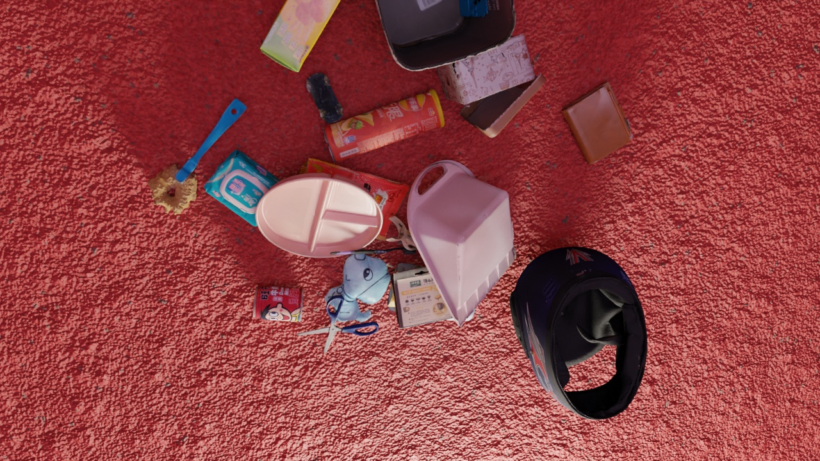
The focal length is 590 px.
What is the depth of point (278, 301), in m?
1.129
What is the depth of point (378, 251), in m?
1.146
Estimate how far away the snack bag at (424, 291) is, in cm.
122.7
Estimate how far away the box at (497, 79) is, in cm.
102.4
